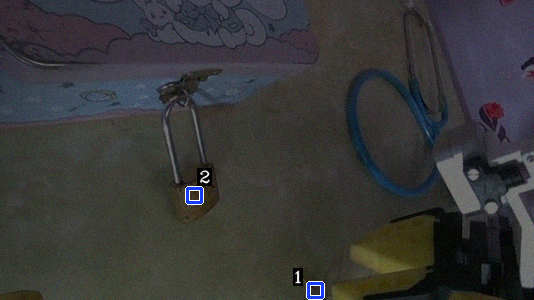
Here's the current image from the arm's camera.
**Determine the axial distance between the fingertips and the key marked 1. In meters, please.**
0.142

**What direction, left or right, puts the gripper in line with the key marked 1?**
right

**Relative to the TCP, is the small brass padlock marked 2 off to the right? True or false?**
False.

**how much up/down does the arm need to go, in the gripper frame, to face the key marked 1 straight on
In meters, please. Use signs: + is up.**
-0.152

